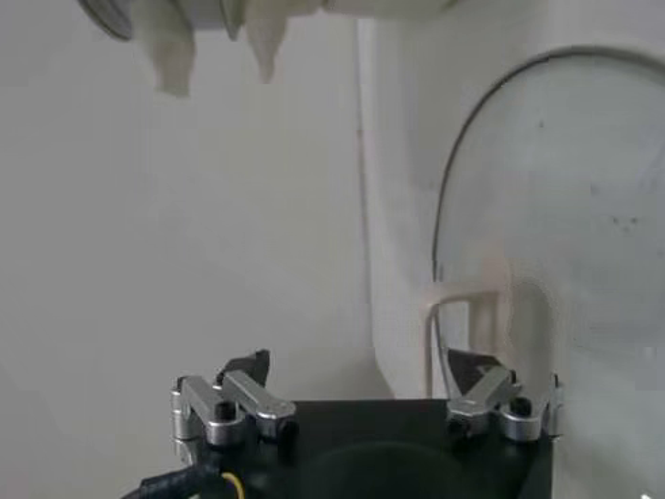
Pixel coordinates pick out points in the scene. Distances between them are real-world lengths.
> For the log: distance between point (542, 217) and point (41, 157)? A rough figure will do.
59 cm
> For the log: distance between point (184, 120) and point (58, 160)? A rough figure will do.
17 cm
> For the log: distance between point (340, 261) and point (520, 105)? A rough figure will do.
43 cm
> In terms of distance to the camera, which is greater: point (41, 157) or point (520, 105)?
Point (41, 157)
